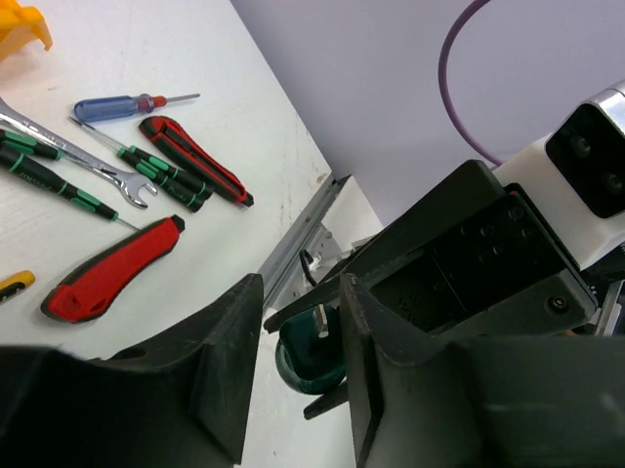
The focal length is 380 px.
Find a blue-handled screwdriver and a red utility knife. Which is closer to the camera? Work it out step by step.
Blue-handled screwdriver: pixel (101, 109), depth ≈ 35.4 cm
Red utility knife: pixel (85, 294), depth ≈ 28.8 cm
Compare the depths: 28.8 < 35.4
Answer: red utility knife
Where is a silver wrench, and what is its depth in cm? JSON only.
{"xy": [129, 182], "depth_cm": 36.8}
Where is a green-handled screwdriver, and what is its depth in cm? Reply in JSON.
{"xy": [14, 160], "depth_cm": 27.9}
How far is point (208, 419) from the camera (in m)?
0.076
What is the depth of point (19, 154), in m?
0.283
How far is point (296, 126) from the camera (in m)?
0.677
